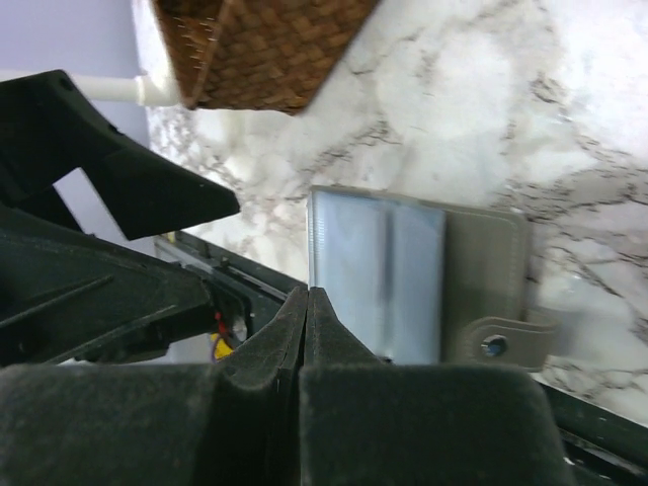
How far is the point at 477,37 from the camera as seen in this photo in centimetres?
17.1

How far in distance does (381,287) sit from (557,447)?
203mm

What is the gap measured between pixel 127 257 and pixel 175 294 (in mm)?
23

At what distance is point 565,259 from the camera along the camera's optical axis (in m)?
0.157

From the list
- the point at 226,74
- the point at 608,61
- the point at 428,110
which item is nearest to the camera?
the point at 608,61

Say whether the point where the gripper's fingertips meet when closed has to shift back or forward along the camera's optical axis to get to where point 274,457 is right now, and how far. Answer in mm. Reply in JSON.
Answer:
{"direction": "back", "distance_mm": 88}

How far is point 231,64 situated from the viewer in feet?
0.700

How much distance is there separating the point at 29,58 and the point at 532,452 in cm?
76.4

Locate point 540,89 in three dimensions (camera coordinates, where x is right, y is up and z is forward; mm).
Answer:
(83, 61, 154)

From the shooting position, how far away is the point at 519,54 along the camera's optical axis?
0.517ft

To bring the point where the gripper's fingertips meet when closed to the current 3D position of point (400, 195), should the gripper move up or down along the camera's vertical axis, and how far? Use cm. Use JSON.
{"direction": "up", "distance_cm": 4.7}

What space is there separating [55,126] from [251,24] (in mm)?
117

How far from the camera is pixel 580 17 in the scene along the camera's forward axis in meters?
0.139

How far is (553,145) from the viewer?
153 millimetres

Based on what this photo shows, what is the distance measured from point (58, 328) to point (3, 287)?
0.024 m

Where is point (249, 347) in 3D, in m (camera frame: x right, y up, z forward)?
(-0.018, -0.023, 0.090)

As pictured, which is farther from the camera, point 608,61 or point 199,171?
point 199,171

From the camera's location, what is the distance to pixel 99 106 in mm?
634

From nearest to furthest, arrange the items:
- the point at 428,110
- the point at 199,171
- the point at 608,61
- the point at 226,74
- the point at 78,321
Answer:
the point at 608,61 < the point at 78,321 < the point at 428,110 < the point at 226,74 < the point at 199,171

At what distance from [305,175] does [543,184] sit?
17.4cm

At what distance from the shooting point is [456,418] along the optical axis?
3.1 centimetres

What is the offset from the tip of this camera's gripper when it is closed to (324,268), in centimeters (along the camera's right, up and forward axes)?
(0.4, 0.3, 12.8)

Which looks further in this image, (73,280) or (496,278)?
(496,278)

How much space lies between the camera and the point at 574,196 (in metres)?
0.150

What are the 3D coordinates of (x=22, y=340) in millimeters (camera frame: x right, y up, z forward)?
(-120, -38, 155)

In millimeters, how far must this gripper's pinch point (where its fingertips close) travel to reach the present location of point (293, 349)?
60
